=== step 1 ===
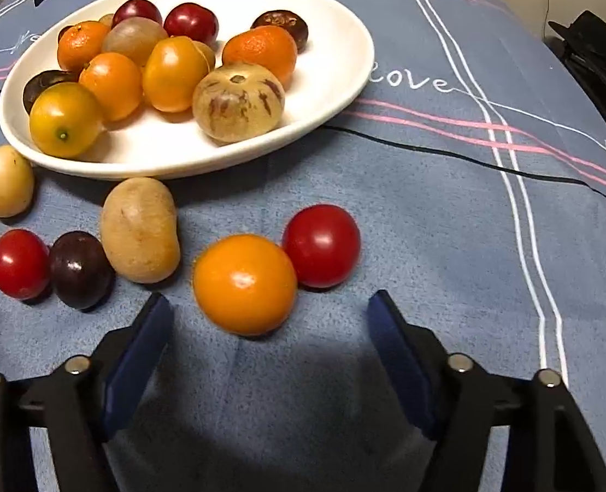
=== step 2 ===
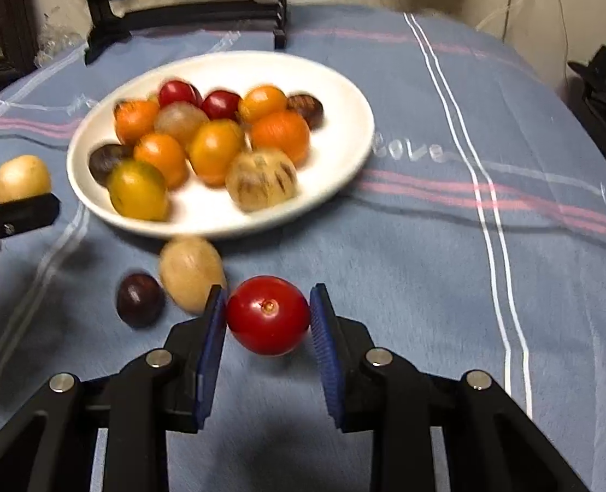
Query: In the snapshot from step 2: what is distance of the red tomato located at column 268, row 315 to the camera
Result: Roughly 11.3 centimetres.
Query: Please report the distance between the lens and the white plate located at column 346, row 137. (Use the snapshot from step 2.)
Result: Roughly 25.8 centimetres from the viewpoint.
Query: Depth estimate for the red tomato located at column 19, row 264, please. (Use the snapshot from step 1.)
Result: Approximately 10.1 centimetres.
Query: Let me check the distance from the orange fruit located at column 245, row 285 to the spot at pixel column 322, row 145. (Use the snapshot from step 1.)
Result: Estimated: 10.0 centimetres.
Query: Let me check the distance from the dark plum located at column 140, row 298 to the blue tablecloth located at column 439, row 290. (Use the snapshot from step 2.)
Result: My estimate is 17.0 centimetres.
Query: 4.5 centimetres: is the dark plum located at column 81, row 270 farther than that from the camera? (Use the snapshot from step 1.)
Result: Yep
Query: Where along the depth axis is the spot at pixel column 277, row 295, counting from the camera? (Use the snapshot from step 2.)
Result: Roughly 11.7 centimetres from the viewpoint.
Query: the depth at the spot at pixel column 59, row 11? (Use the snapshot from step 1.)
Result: 24.4 centimetres or so.
